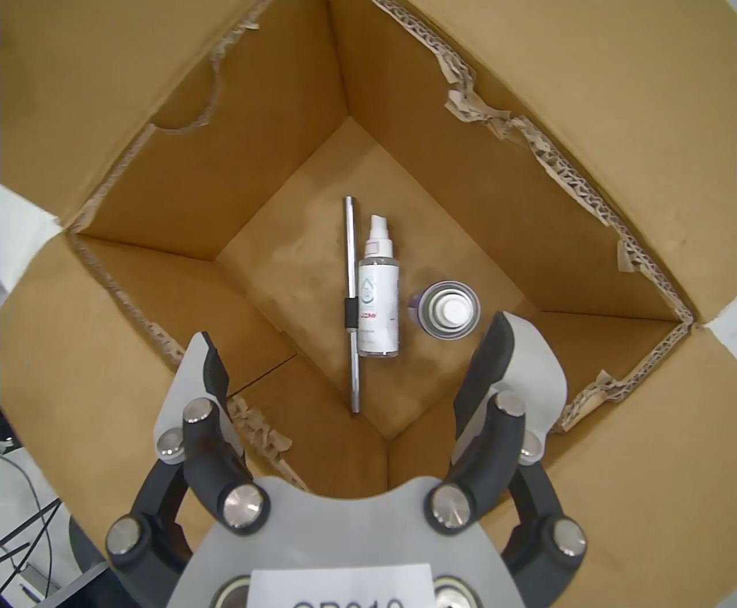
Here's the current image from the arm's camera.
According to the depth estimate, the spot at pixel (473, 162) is 0.186 meters from the camera.
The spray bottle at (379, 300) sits 0.268 meters from the camera.
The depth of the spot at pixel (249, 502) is 0.057 meters.
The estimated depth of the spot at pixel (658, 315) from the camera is 0.149 meters.
